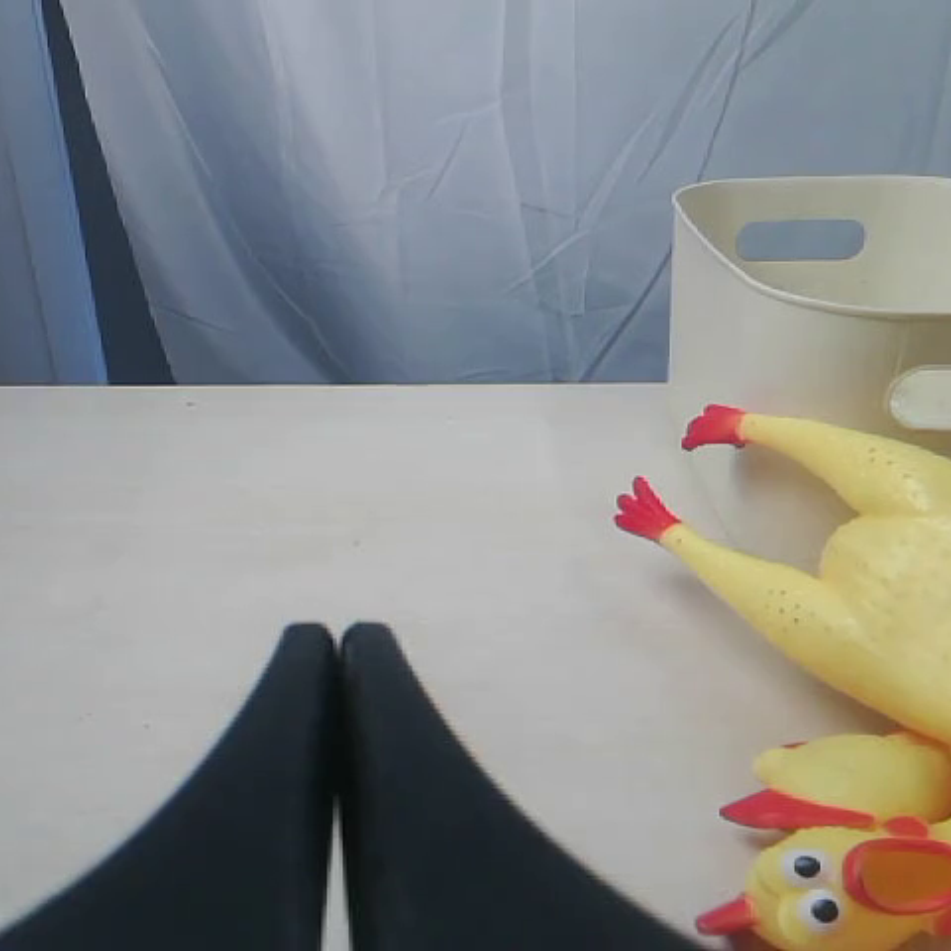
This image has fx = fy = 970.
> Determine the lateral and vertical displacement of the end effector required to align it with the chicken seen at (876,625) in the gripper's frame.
18.0 centimeters right / 10.4 centimeters down
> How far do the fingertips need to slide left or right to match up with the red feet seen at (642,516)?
14.4 centimeters right
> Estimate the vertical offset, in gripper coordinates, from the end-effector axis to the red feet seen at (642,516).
12.6 centimeters down
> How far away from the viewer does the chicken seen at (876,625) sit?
32.8 centimeters
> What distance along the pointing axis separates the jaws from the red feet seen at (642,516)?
31.2 centimeters
